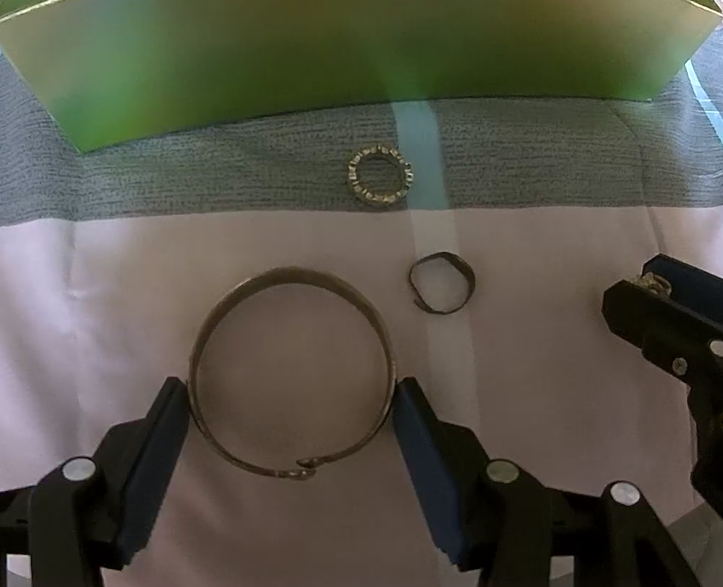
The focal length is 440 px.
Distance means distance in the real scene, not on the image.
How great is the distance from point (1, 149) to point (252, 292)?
124mm

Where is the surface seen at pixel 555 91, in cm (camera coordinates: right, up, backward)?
(8.5, 8.2, -16.0)

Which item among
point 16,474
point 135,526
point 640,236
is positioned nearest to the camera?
point 135,526

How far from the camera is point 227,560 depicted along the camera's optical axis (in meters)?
0.106

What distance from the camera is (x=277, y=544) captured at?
110 mm

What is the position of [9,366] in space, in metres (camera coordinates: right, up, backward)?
(-0.113, -0.026, -0.109)

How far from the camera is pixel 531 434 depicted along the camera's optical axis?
5.08 inches

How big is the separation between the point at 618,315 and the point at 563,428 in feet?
0.132

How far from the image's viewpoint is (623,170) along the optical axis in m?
0.161

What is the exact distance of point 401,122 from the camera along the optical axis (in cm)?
14.9

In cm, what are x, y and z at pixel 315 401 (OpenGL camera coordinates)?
(-1.2, -3.1, -12.3)

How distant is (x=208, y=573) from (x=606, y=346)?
14.8 centimetres

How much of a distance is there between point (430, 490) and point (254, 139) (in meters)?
0.120

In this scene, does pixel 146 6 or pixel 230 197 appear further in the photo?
pixel 230 197

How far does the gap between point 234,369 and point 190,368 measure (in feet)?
0.042

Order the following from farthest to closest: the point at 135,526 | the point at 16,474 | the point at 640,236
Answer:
1. the point at 640,236
2. the point at 16,474
3. the point at 135,526

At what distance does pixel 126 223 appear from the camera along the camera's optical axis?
12.7 cm

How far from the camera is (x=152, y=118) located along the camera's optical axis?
12.6cm

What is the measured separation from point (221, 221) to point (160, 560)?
107 millimetres

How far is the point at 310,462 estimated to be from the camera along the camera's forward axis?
118 millimetres

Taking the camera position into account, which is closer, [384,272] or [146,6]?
[146,6]

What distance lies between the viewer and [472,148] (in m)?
0.151

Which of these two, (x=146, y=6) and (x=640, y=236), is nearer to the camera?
(x=146, y=6)
